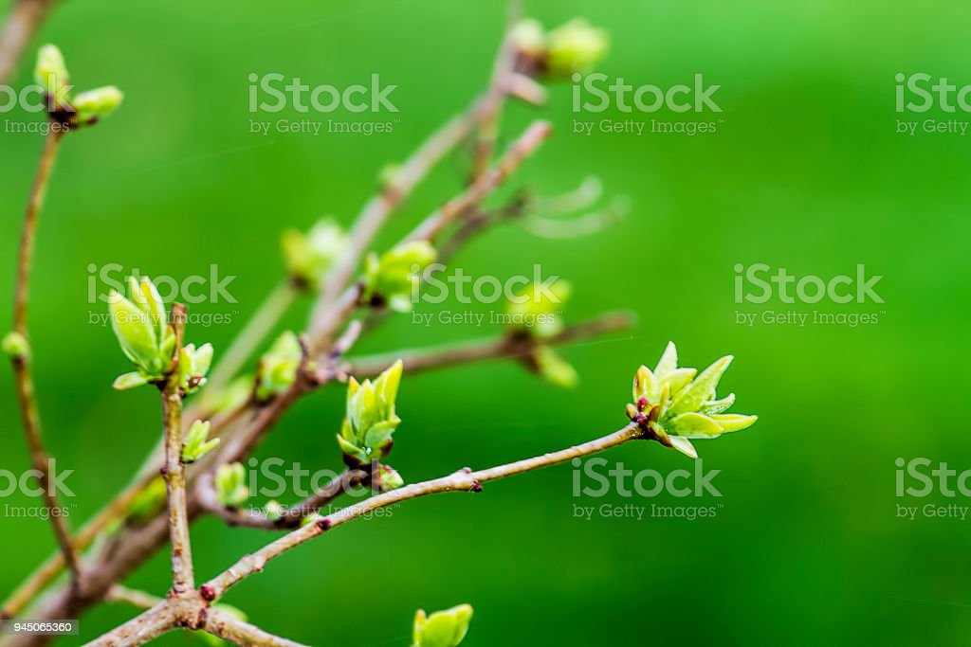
For the thin brown branch @ (24,359) versus point (158,350), closer to the camera is point (158,350).
In the real scene, the green leaf bud @ (396,274) and the thin brown branch @ (24,359) are separated by 71 mm, point to point.
Looking through the camera, the green leaf bud @ (396,274) is about 268 mm away.
Between point (395,285) and the small green sprout @ (684,404), the one that lies farther from the camera is point (395,285).
From the lens, point (379,414) is about 220 mm away.
The depth of point (150,535) is 269 mm.
Point (158,350) and the small green sprout @ (684,404) are 82 mm apart.
The actual distance between point (395,285) and point (150,535) is close to 68 mm.
